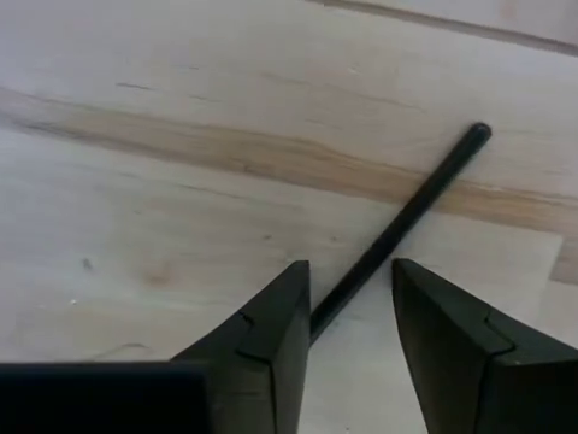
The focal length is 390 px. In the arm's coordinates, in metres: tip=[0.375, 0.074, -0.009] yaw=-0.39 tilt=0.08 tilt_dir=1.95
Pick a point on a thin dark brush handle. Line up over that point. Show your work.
Thin dark brush handle: pixel (475, 139)
Spot straight below the gripper: (359, 280)
Offset right in the image: about 0.027 m
Offset up in the image: about 0.038 m
Image right, in the arm's axes = (cos(yaw), sin(yaw)) = (cos(-0.39), sin(-0.39)) = (0.925, -0.380)
Image up, in the arm's axes = (-sin(yaw), cos(yaw)) = (0.380, 0.925)
Move = offset right * image right + offset up * image up = 0.027 * (0.925, -0.380) + 0.038 * (0.380, 0.925) = (0.039, 0.025) m
New position = tip + move = (0.375, 0.074) + (0.039, 0.025) = (0.414, 0.099) m
Distance to move = sqrt(0.039^2 + 0.025^2) = 0.046 m
Lined up to begin with (within 0.02 m)? 0.046 >= 0.02, so no
